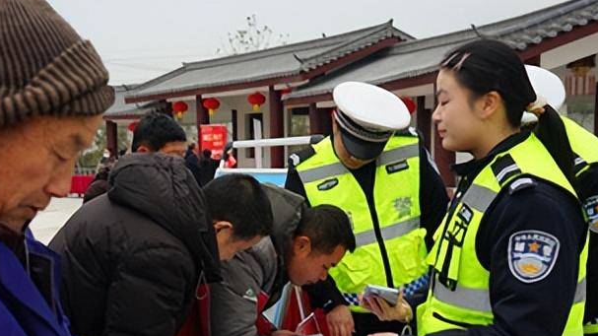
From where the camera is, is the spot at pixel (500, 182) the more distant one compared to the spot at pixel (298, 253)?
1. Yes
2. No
2.
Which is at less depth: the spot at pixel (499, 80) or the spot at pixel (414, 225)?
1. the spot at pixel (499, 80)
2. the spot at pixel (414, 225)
1.
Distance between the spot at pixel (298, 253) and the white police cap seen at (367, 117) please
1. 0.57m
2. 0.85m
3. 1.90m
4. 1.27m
1.
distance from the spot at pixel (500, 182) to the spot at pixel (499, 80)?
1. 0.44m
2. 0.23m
2.
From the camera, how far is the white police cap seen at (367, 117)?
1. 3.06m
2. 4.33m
1.
